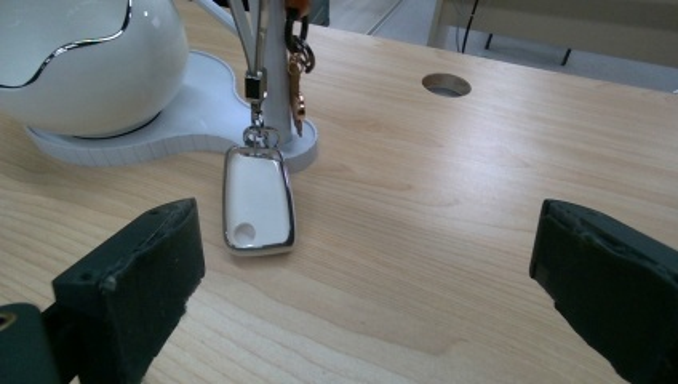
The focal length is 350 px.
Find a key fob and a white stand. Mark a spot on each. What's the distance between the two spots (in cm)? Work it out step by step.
Key fob: at (258, 191), depth ~ 20.4 cm
White stand: at (200, 124), depth ~ 26.8 cm
Difference across the image ~ 7.9 cm
Depth difference = 26.8 - 20.4 = 6.4 cm
Total distance = sqrt(difference across the image**2 + depth difference**2) = sqrt(7.9**2 + 6.4**2) = 10.2 cm
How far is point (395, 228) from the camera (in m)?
0.220
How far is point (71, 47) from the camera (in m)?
0.186
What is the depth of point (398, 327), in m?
0.175
